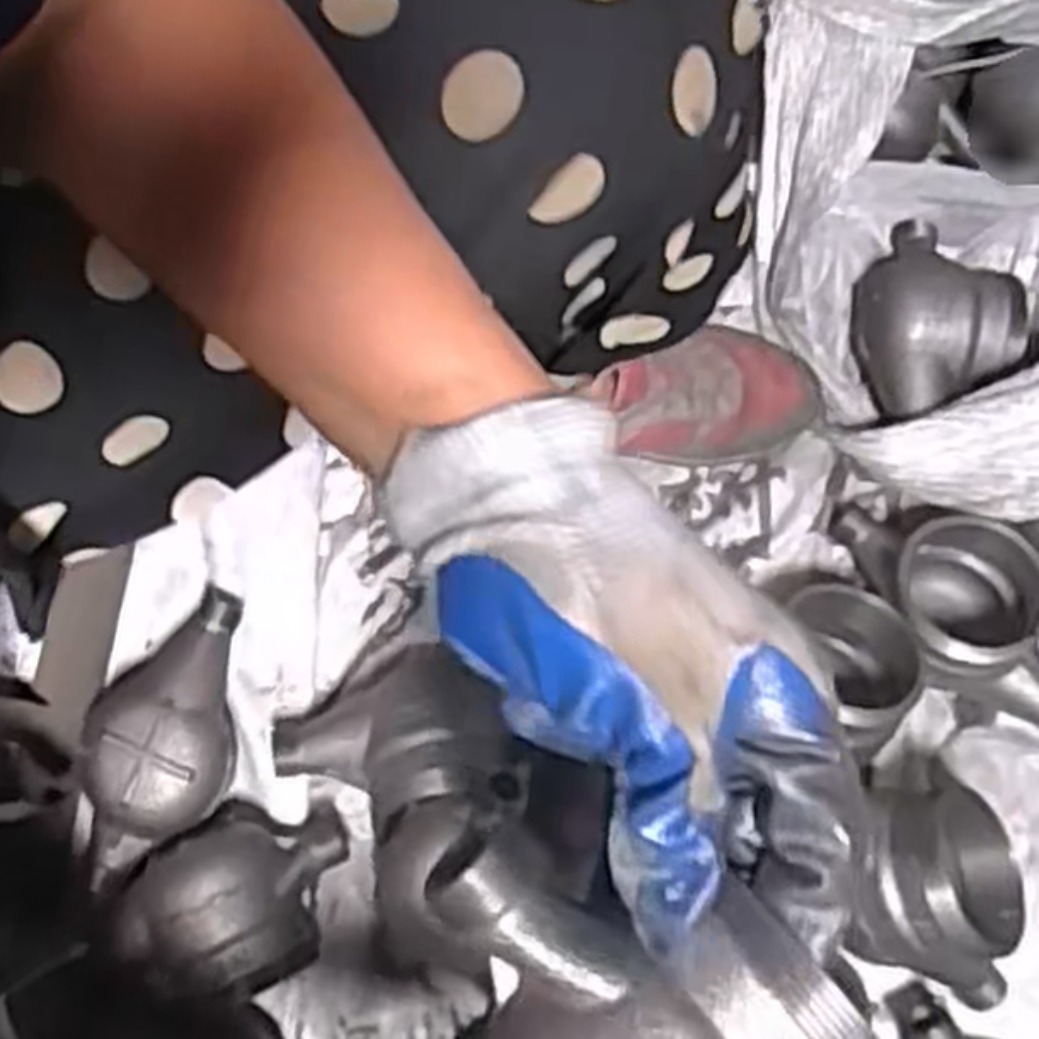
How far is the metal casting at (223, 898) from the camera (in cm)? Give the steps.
Endpoints: (100, 903), (316, 902)
Real span ≈ 11.4 cm
Span in pixels = √((316 − 100)² + (903 − 902)²) = 216 px
Focal length ≈ 1310 px
Distance from the camera = focal length × real span ÷ span in pixels = 1310 × 11.4 ÷ 216 = 69.1 cm
